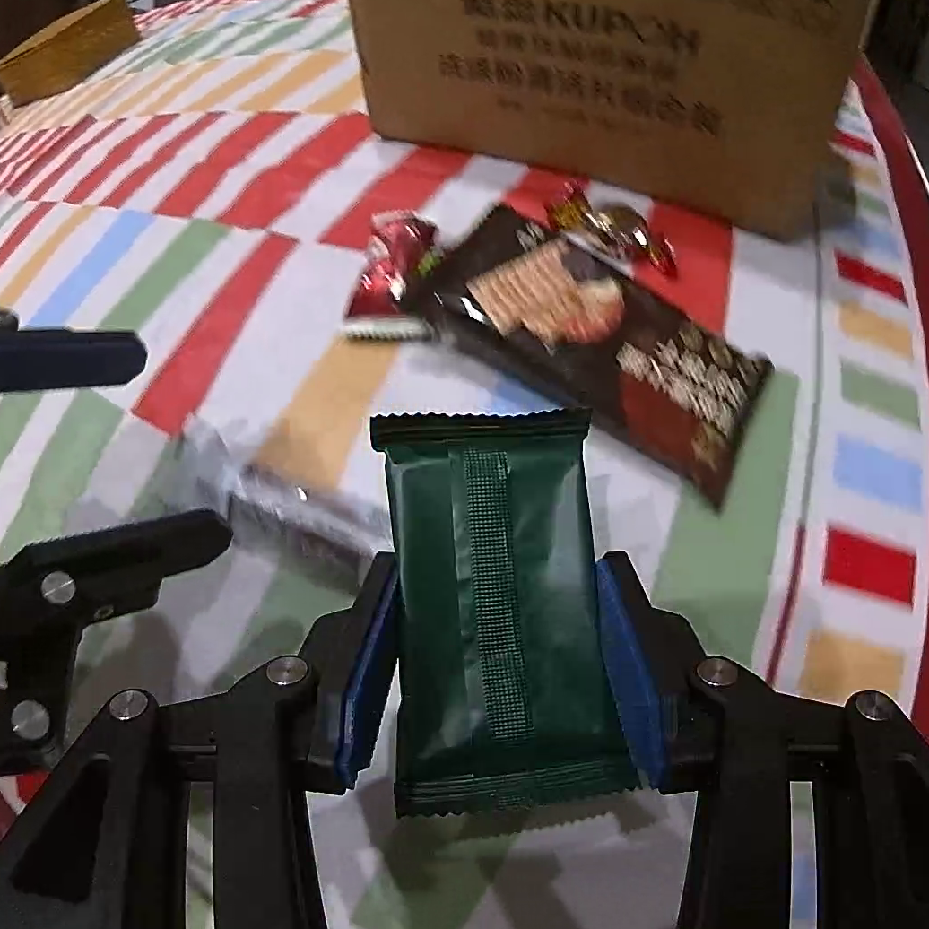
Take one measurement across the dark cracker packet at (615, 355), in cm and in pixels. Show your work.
Real size: about 11.7 cm
Edges: (449, 252), (742, 433)
Size in pixels = sqrt((742 - 449)^2 + (433 - 252)^2) = 344 px
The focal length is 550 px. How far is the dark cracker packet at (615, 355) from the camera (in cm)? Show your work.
Depth = focal length * real size / size in pixels = 550 * 11.7 / 344 = 18.7 cm
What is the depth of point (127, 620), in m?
0.149
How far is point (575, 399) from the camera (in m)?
0.169
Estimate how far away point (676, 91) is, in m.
0.190
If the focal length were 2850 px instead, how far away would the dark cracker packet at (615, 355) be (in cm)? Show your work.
Depth = focal length * real size / size in pixels = 2850 * 11.7 / 344 = 96.9 cm
